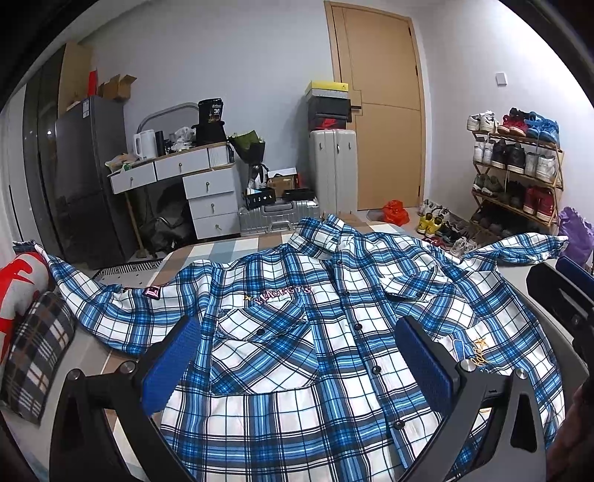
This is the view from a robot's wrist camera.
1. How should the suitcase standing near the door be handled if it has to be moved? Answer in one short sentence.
Take the things stacked on top of it off first so they don't fall.
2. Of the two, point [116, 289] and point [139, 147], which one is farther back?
point [139, 147]
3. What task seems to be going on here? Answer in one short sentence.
Someone or something seems to be getting ready to fold a shirt laid out flat.
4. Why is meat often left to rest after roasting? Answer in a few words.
So it keeps its juices
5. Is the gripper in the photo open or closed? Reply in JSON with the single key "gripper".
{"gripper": "open"}
